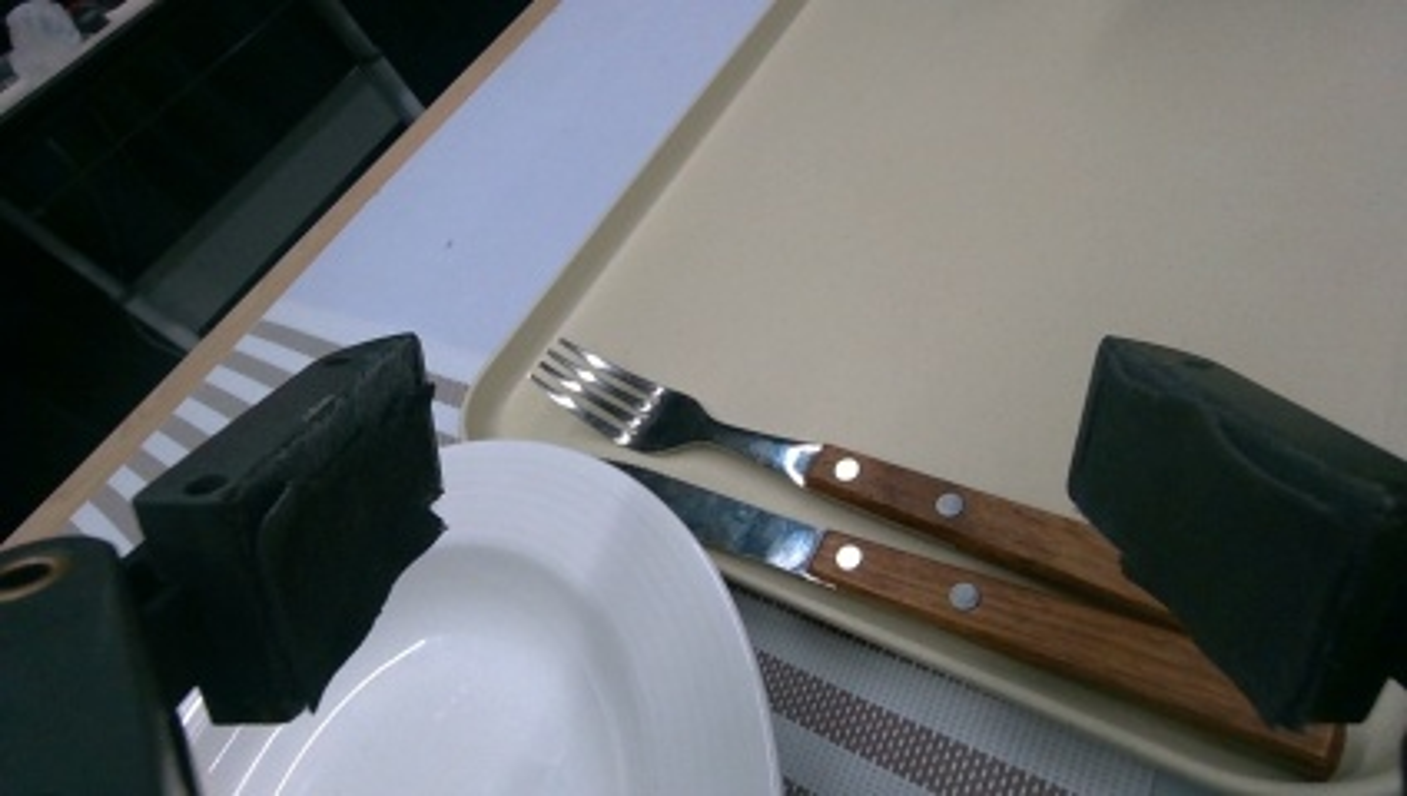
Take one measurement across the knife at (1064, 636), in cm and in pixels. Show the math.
True span ~ 17.5 cm
Edges: (612, 463), (1343, 743)
Span in the image = sqrt((1343 - 612)**2 + (743 - 463)**2) = 783 px
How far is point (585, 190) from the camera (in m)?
0.349
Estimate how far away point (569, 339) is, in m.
0.279
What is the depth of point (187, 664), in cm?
6.4
